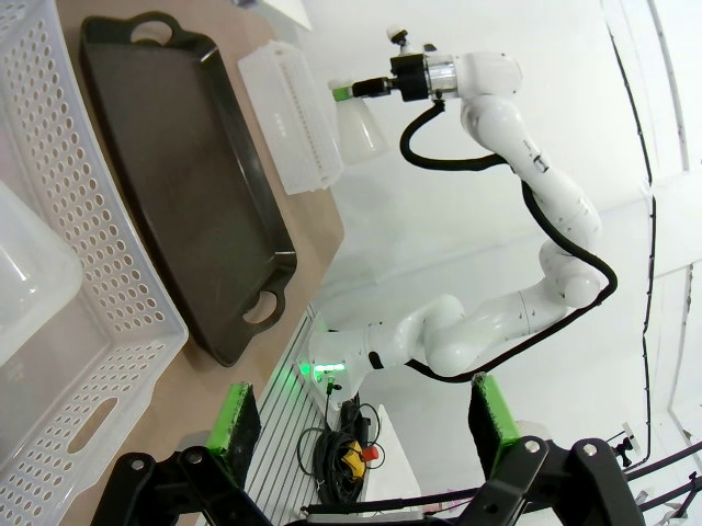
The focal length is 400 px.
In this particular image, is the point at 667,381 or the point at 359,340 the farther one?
the point at 667,381

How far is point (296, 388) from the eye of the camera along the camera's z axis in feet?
2.928

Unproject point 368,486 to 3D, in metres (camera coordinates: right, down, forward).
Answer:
(0.050, 0.649, 1.061)

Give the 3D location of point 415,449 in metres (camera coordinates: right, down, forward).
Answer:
(0.384, 1.093, 2.199)

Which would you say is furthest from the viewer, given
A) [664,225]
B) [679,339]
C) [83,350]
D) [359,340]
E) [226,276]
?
[679,339]

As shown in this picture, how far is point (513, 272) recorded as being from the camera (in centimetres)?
180.6

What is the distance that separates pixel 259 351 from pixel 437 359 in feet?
1.635

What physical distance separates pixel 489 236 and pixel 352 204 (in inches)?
25.46

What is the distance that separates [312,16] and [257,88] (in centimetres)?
107.7

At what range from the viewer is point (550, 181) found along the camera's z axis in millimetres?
643

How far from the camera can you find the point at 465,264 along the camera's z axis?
1817mm

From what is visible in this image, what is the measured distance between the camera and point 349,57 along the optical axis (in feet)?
4.913

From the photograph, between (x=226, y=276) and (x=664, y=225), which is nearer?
(x=226, y=276)

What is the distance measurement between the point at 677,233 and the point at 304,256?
1.981 meters

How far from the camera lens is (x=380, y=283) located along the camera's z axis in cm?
189.1

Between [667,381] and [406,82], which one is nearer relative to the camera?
[406,82]

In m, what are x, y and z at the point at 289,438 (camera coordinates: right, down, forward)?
(-0.133, 0.365, 0.790)

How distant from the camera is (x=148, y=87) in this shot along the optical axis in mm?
387

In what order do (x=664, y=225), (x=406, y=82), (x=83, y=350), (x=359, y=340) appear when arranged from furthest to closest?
(x=664, y=225) > (x=359, y=340) > (x=406, y=82) > (x=83, y=350)

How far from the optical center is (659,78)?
4.116 ft

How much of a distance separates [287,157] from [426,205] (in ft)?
3.738

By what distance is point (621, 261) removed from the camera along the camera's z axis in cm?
170.0

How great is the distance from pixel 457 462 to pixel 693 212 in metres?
2.006
